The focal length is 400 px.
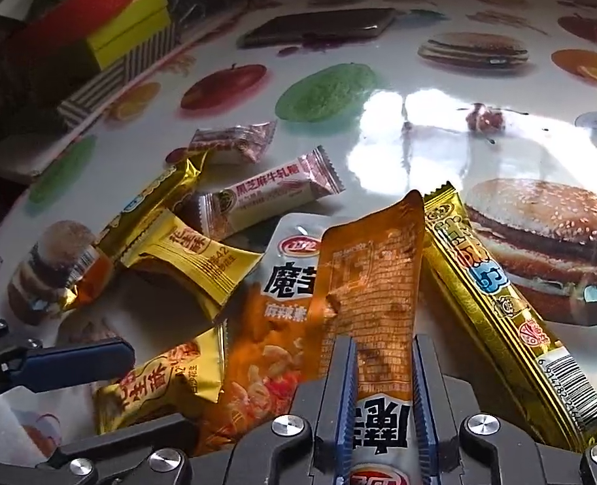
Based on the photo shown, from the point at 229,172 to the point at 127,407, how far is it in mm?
156

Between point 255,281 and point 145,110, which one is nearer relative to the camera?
point 255,281

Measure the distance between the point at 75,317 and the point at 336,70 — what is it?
0.863ft

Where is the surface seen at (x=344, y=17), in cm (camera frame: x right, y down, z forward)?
(4.0, -24.0, 38.0)

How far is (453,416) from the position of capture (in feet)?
0.257

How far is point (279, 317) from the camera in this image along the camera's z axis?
15.8 cm

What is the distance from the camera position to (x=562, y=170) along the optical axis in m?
0.176

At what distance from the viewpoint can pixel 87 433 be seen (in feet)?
0.515

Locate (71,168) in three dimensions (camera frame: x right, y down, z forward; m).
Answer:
(-0.221, -0.069, 0.339)

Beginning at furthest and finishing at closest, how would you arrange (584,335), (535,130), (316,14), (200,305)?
(316,14)
(535,130)
(200,305)
(584,335)

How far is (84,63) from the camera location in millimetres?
440

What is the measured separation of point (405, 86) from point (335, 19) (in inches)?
6.81

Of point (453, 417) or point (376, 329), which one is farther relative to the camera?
point (376, 329)

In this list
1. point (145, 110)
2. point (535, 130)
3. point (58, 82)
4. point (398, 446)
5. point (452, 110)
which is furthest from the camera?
point (58, 82)

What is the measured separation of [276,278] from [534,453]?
12.6cm

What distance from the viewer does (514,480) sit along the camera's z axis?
5.5 centimetres

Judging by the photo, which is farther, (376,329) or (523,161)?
(523,161)

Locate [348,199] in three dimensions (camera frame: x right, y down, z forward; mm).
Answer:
(25, -22, 204)

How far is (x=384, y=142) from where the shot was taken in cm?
22.7

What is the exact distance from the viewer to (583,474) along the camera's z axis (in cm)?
5.4

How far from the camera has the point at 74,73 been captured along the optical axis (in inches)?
18.08

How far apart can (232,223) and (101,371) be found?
0.096 m

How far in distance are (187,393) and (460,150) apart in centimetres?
18.2
